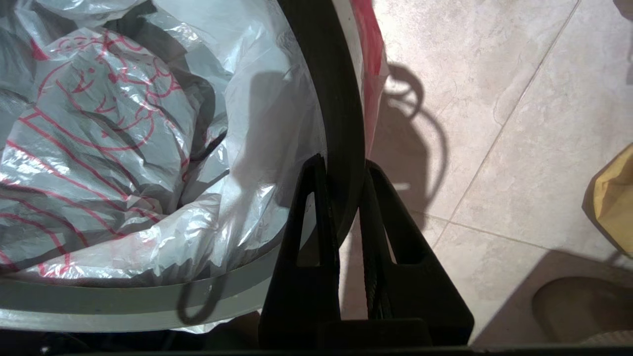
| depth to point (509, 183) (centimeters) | 44.9 |
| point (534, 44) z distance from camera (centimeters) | 36.8 |
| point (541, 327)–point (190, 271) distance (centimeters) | 58.3 |
